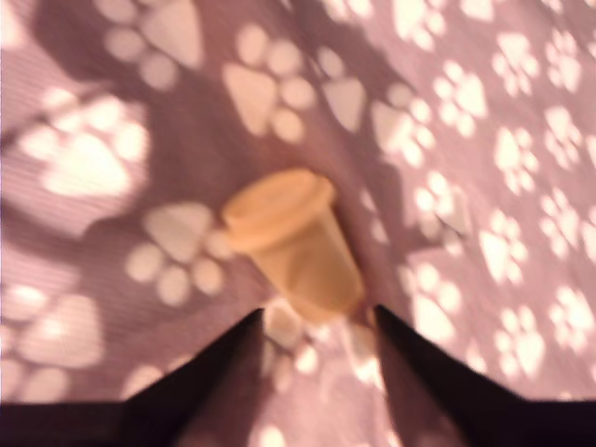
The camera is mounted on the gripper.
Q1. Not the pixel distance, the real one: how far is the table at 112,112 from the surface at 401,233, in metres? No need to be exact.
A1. ~0.12 metres

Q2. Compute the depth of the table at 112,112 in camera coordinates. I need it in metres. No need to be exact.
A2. ~0.13 metres

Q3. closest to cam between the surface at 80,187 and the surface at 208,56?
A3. the surface at 80,187

